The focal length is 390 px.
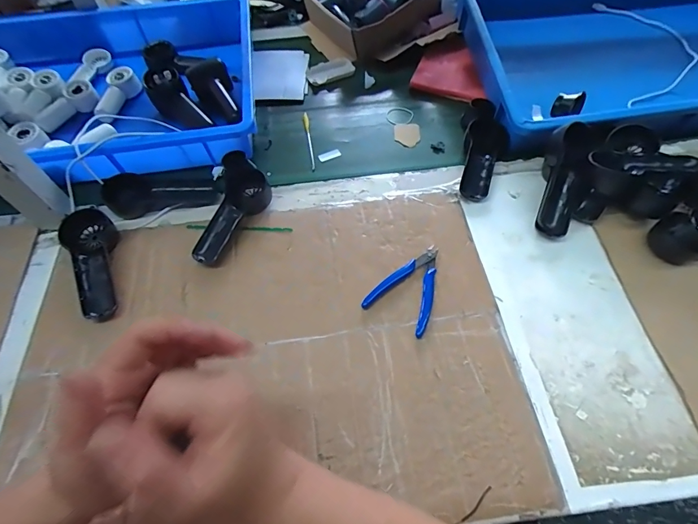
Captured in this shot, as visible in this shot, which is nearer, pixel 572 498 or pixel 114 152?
pixel 572 498

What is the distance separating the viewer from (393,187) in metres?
0.58

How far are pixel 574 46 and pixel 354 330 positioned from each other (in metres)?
0.67

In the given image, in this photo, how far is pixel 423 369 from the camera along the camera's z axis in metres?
0.43

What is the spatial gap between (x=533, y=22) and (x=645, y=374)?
0.65 meters

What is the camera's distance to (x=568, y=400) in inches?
16.24

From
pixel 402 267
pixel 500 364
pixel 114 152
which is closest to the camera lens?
pixel 500 364

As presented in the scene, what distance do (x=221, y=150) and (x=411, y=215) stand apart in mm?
302

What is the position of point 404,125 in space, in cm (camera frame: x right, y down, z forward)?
(9.4, -23.1, 65.9)

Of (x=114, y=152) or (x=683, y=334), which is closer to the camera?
(x=683, y=334)

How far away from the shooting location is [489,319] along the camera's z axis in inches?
18.21

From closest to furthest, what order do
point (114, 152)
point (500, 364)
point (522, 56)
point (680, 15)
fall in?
point (500, 364) < point (114, 152) < point (522, 56) < point (680, 15)

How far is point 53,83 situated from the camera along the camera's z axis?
2.374 feet

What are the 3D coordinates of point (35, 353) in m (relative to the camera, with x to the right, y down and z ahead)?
(-0.352, 0.102, 0.437)

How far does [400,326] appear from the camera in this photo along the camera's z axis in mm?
458

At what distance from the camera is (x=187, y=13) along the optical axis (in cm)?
75.7

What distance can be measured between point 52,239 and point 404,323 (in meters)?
0.49

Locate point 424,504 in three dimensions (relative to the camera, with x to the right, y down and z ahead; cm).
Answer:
(7.1, 22.6, 36.3)

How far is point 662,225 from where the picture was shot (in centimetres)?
48.5

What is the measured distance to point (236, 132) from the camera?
1.840 ft

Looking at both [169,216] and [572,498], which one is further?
[169,216]

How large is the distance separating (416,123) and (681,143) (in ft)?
1.34

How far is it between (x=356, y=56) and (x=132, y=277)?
592 millimetres
